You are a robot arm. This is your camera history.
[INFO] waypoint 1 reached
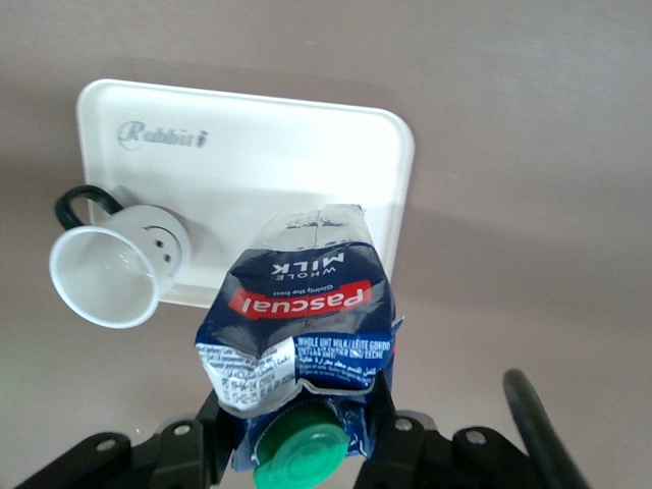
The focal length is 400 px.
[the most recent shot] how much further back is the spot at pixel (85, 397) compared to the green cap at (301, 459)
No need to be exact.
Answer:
Approximately 381 mm.
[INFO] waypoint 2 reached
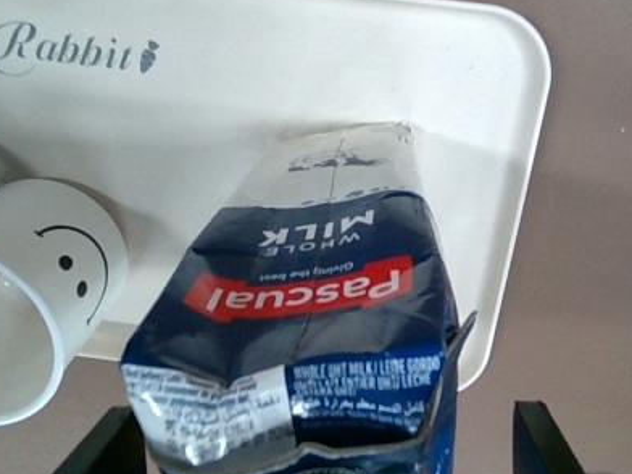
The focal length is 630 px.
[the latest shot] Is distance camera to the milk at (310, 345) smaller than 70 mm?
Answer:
No.
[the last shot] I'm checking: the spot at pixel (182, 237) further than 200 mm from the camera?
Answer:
Yes.
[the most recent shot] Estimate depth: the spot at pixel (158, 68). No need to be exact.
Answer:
I'd say 310 mm.
